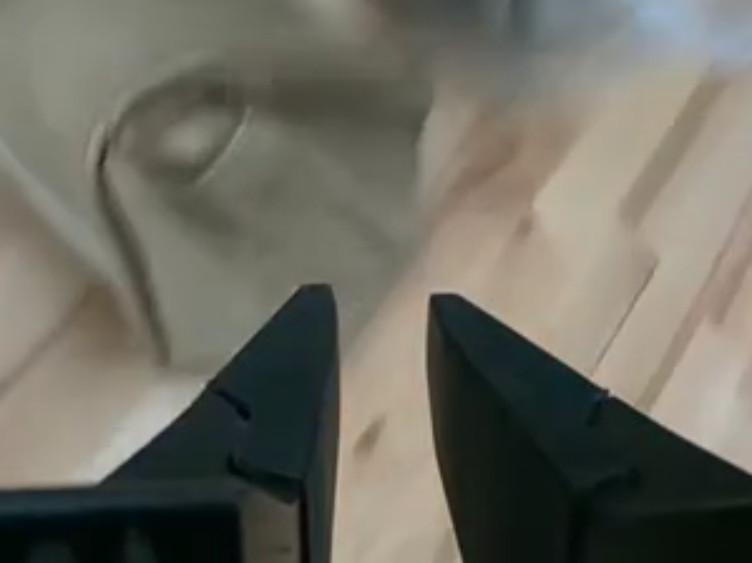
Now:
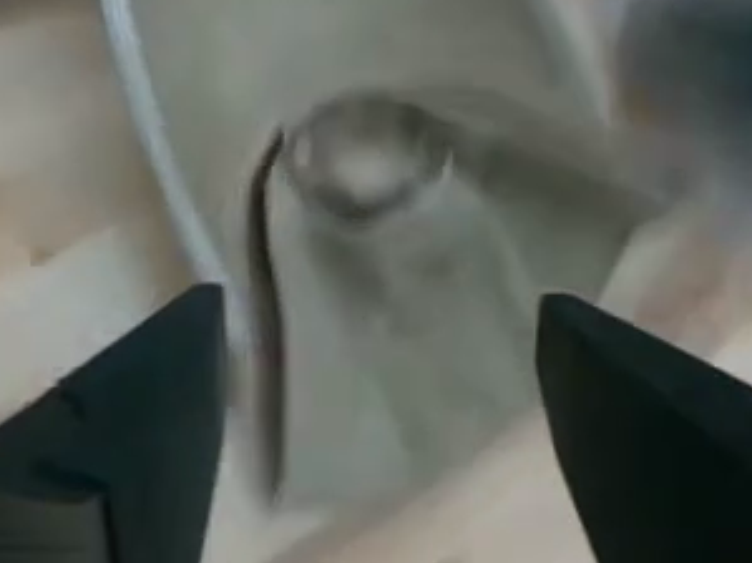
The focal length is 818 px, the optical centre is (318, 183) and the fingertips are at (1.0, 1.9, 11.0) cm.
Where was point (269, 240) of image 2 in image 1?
[120, 212]
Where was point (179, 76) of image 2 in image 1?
[15, 117]
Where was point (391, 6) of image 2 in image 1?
[162, 13]
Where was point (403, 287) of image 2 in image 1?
[248, 215]
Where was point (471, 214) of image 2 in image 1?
[279, 142]
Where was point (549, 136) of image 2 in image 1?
[312, 66]
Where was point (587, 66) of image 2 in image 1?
[325, 6]
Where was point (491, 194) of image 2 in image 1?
[290, 123]
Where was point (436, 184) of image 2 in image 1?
[241, 129]
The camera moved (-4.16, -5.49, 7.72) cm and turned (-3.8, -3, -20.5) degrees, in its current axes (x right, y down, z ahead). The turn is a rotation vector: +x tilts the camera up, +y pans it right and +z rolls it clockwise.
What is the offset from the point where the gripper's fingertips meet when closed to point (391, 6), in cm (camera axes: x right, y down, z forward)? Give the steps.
Match in image 1: (162, 13)
Lens distortion: small
Corrected for the turn = (162, 13) rotated by (3.8, 3, 20.5) degrees = (282, -79)
Disparity in x = 282 - 391 = -109 px
Pixels from centre = 282 - 318 = -36 px
Depth = (focal length * move right - pixels from centre * move ahead) / disparity = (818 * (-4.16) - (-36) * 7.72) / (-109) = (-3402.88 - (-277.92)) / (-109) = -3124.96 / (-109) = 28.7 cm
Right of the camera = (x - centre x) * depth / focal length = (391 - 318) * 28.7 / 818 = 2.6 cm
Down from the camera = (y - centre y) * depth / focal length = (6 - 183) * 28.7 / 818 = -6.2 cm
From the fingertips = (right, down, depth) - fingertips = (2.6, -6.2, 28.7) - (1.0, 1.9, 11.0) = (1.6, -8.1, 17.7) cm
Between the fingers? no
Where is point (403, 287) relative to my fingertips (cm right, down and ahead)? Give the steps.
Match in image 1: (248, 215)
Lens distortion: small
Corrected for the turn = (248, 215) rotated by (3.8, 3, 20.5) degrees = (293, 143)
Disparity in y = 143 - 287 = -144 px
Pixels from centre = 143 - 183 = -40 px
Depth = (focal length * move down - pixels from centre * move ahead) / disparity = (818 * (-5.49) - (-40) * 7.72) / (-144) = (-4490.82 - (-308.8)) / (-144) = -4182.02 / (-144) = 29.0 cm
Right of the camera = (x - centre x) * depth / focal length = (403 - 318) * 29.0 / 818 = 3.0 cm
Down from the camera = (y - centre y) * depth / focal length = (287 - 183) * 29.0 / 818 = 3.7 cm
From the fingertips = (right, down, depth) - fingertips = (3.0, 3.7, 29.0) - (1.0, 1.9, 11.0) = (2.0, 1.8, 18.0) cm
Between the fingers? no
